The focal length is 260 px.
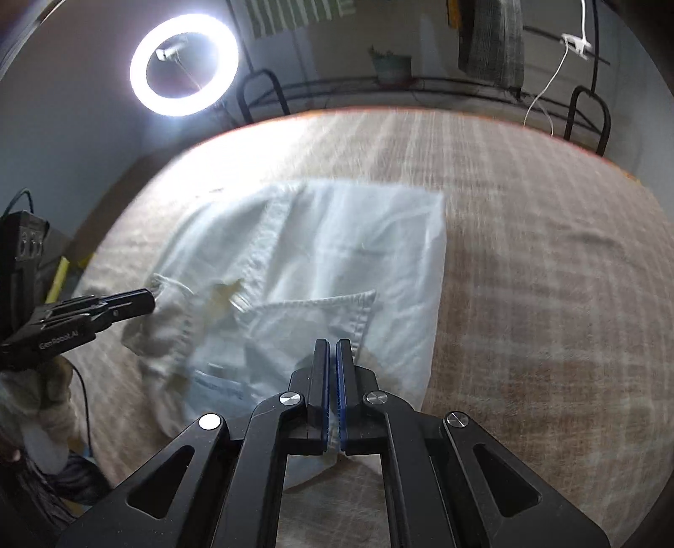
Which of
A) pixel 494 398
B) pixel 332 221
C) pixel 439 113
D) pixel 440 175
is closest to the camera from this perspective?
pixel 494 398

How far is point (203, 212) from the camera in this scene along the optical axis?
0.792 ft

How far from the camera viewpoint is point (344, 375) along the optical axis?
9.3 centimetres

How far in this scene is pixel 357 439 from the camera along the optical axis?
0.211 feet

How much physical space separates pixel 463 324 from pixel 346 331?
80 mm

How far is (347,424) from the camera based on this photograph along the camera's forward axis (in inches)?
2.75

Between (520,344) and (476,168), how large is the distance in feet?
0.67

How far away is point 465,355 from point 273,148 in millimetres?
381

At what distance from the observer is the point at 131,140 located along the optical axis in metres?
1.67

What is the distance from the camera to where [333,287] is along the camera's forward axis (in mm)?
158

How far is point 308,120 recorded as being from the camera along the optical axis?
405 millimetres

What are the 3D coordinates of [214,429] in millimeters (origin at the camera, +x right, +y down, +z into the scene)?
(-34, 43, 60)

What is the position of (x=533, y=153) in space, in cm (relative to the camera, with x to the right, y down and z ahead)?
(28.3, -17.7, 24.7)

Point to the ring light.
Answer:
(184, 63)

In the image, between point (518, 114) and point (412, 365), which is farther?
point (518, 114)

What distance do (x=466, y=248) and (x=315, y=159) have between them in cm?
21.9

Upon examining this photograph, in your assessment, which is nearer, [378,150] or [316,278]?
[316,278]

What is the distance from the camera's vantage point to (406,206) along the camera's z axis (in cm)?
17.7
